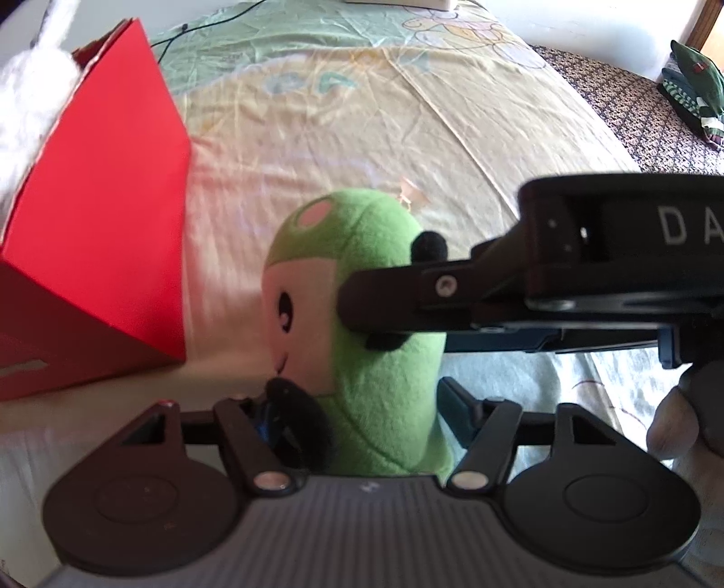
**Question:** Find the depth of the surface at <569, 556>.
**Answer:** 3.5 centimeters

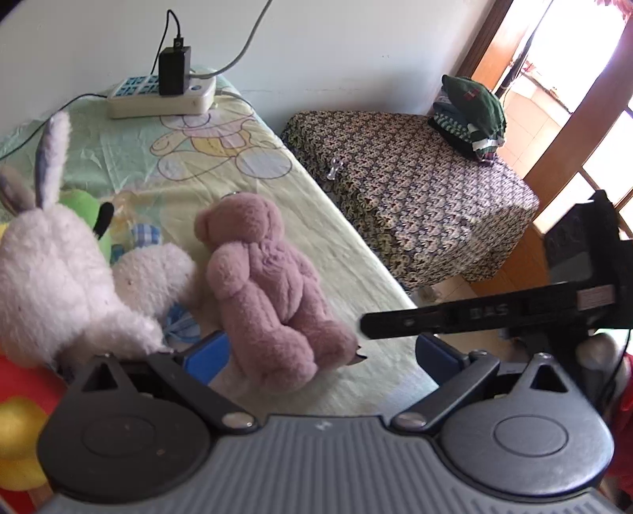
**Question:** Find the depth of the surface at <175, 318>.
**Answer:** 16.0 centimeters

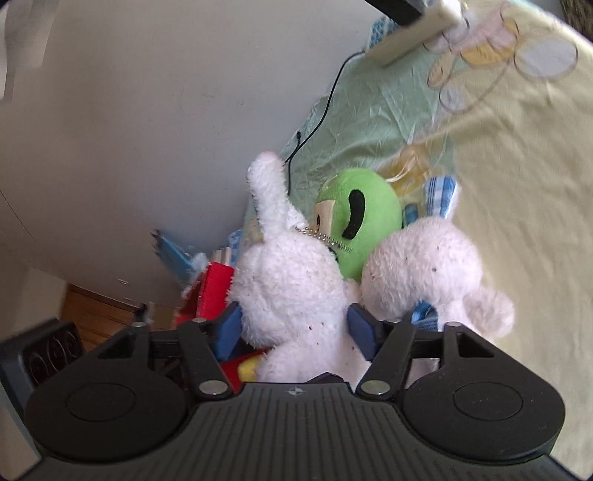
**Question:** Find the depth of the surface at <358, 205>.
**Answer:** 17.7 centimeters

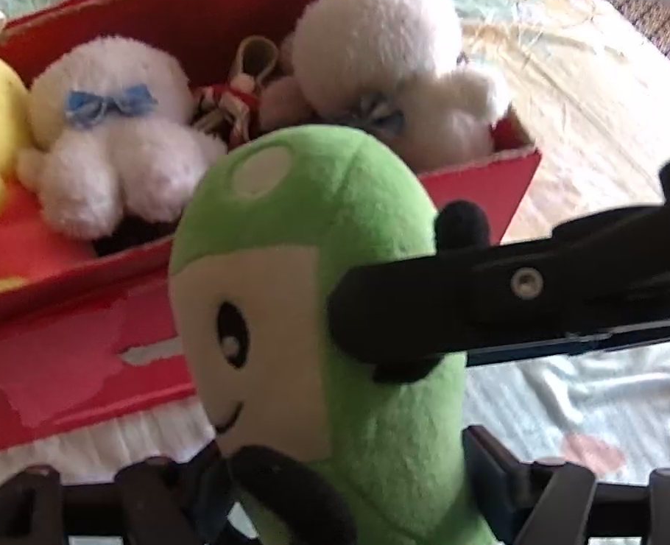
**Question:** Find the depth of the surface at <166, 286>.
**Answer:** 18.8 centimeters

